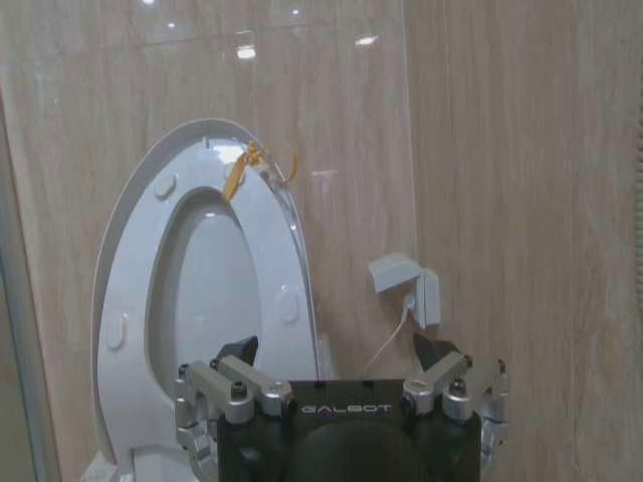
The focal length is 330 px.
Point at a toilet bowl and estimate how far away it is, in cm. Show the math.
Pixel: (199, 271)
Endpoints: (92, 306), (310, 292)
Apparent span = √((310 - 92)² + (306 - 292)²) = 218 px
True span ≈ 38.4 cm
Depth = focal length · true span / apparent span = 330 · 38.4 / 218 = 58.1 cm
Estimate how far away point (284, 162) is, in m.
0.88
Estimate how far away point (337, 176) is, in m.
0.88
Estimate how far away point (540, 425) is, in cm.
47.0
